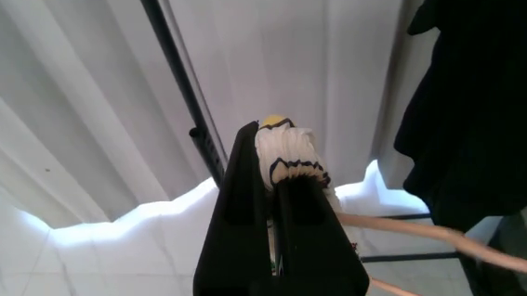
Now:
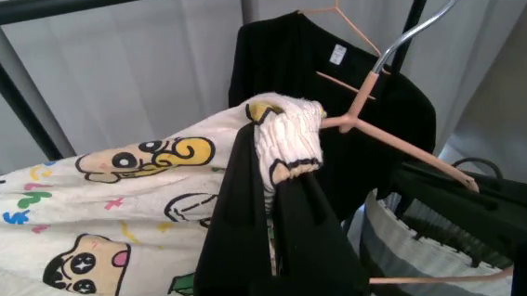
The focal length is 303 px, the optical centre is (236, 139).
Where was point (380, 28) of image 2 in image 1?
out of view
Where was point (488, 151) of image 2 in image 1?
out of view
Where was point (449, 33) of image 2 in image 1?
out of view
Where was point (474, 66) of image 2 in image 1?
out of view
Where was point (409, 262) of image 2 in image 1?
out of view
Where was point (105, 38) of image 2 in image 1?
out of view
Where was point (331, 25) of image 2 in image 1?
out of view
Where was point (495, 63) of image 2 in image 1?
out of view
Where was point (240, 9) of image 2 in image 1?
out of view
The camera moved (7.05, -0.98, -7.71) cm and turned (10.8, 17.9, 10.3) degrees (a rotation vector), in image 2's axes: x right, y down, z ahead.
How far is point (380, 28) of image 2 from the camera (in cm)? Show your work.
In image 1: out of view, so can't triangulate
Estimated depth ≈ 88.2 cm
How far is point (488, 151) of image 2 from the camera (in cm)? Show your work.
In image 1: out of view, so can't triangulate
Estimated depth ≈ 147.4 cm
